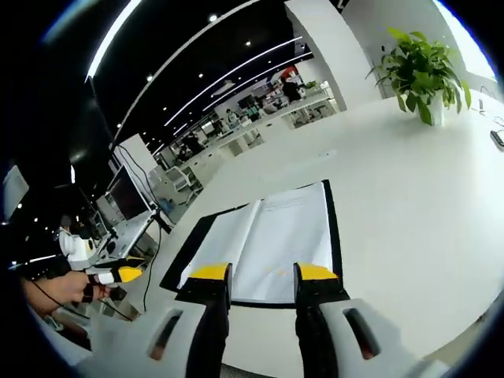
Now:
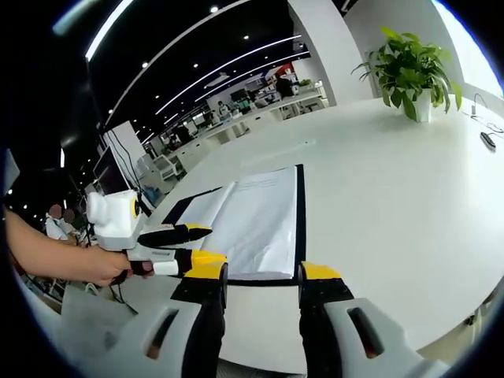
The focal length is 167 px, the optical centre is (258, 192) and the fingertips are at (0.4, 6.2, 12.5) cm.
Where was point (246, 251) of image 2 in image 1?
[284, 277]
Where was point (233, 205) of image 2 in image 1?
[263, 226]
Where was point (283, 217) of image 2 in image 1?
[317, 241]
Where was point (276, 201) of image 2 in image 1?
[308, 222]
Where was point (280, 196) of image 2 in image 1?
[311, 216]
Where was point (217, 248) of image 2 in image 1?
[253, 273]
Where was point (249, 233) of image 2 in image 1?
[285, 258]
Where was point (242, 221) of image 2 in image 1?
[277, 244]
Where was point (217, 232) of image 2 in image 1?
[251, 256]
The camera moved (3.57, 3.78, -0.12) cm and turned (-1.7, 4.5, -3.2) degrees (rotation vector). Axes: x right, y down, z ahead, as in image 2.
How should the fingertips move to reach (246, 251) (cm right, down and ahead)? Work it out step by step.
In image 1: (284, 277)
Lens distortion: too large to triangulate
Depth by eye ~ 24.8 cm
Right of the camera ~ -2.0 cm
Down from the camera ~ 9.2 cm
From the fingertips = (right, down, depth) - fingertips = (-2.0, 9.2, 24.8) - (0.4, 6.2, 12.5) = (-2.4, 3.0, 12.3) cm
If I closed now, would that point be between the fingertips? no
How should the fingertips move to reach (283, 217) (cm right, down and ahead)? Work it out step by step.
In image 1: (317, 241)
Lens distortion: too large to triangulate
Depth by eye ~ 27.8 cm
Right of the camera = (x - centre x) * depth / focal length = (283 - 258) * 27.8 / 167 = 4.2 cm
Down from the camera = (y - centre y) * depth / focal length = (217 - 192) * 27.8 / 167 = 4.2 cm
From the fingertips = (right, down, depth) - fingertips = (4.2, 4.2, 27.8) - (0.4, 6.2, 12.5) = (3.8, -2.0, 15.3) cm
If I closed now, would that point be between the fingertips? no
